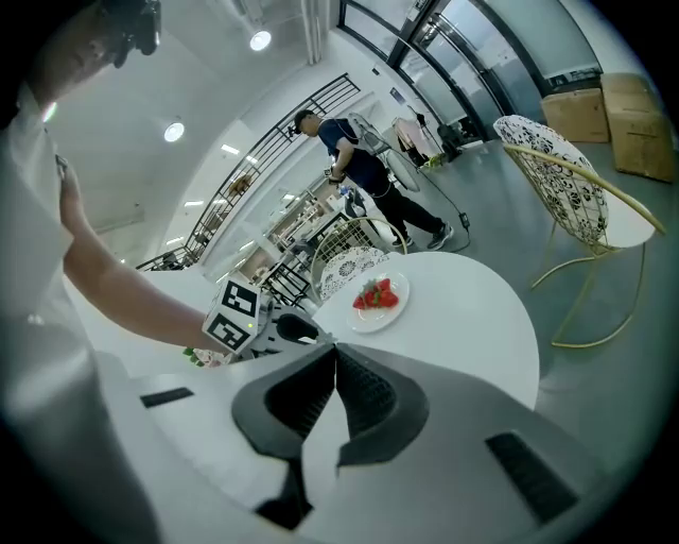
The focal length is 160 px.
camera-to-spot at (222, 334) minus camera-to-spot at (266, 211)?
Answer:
-4.31 metres
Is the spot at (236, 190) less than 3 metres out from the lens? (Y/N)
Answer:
N
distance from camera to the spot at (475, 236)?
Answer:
1.20 metres
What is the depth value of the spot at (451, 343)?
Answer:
0.16 metres
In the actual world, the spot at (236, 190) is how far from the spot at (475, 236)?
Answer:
5.76 metres
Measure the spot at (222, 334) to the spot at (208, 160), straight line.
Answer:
5.93 metres
